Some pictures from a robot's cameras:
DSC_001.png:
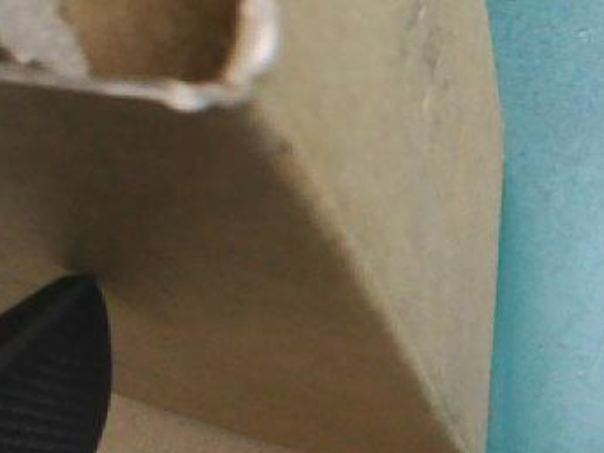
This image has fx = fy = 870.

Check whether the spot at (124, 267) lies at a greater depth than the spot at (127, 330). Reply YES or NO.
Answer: NO.
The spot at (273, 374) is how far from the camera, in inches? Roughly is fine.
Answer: Approximately 7 in.
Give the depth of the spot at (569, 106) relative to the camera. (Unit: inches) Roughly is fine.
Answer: Approximately 11 in.
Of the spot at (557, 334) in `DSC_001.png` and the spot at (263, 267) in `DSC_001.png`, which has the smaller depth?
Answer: The spot at (263, 267) in `DSC_001.png`.
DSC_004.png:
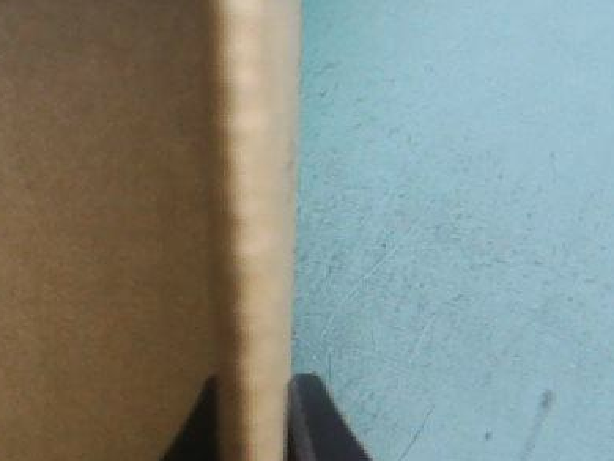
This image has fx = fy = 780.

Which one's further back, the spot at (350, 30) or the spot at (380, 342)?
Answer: The spot at (350, 30).
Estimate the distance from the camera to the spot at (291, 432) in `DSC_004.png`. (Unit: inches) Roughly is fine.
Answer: Approximately 4 in.
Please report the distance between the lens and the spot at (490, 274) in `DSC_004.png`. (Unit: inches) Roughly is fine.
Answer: Approximately 18 in.
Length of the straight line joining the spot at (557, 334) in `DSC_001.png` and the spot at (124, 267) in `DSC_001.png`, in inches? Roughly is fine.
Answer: Approximately 6 in.
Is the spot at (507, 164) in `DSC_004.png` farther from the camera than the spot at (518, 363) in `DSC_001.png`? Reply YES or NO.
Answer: YES.
